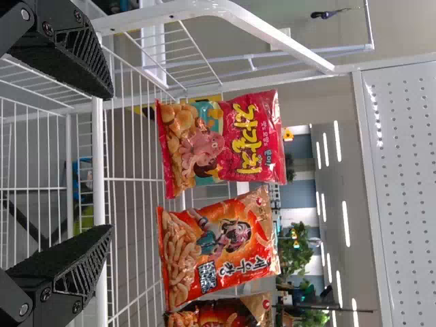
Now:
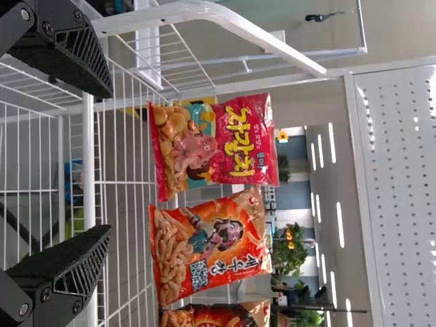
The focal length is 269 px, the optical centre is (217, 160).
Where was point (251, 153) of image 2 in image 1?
[258, 150]
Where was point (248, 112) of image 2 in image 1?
[256, 109]
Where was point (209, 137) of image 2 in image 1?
[216, 134]
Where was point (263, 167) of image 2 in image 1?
[271, 165]
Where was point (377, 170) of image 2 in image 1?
[386, 167]
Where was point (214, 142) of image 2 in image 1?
[222, 139]
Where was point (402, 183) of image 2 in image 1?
[412, 180]
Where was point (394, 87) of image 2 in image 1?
[403, 83]
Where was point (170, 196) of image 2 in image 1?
[178, 193]
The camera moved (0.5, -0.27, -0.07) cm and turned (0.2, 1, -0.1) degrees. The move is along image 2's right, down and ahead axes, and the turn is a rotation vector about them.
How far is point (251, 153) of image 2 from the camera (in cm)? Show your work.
In image 1: (258, 150)
Lens distortion: small
Without the rotation = (258, 150) rotated by (-0.2, -1, 0.1) degrees = (253, 151)
Parallax in x = 253 - 251 = 2 px, too small to triangulate
Depth by eye ≈ 46.9 cm
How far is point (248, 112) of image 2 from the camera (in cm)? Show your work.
In image 1: (256, 109)
Lens distortion: small
Without the rotation = (256, 109) rotated by (-0.2, -1, 0.1) degrees = (251, 110)
Parallax in x = 251 - 248 = 3 px, too small to triangulate
Depth by eye ≈ 47.7 cm
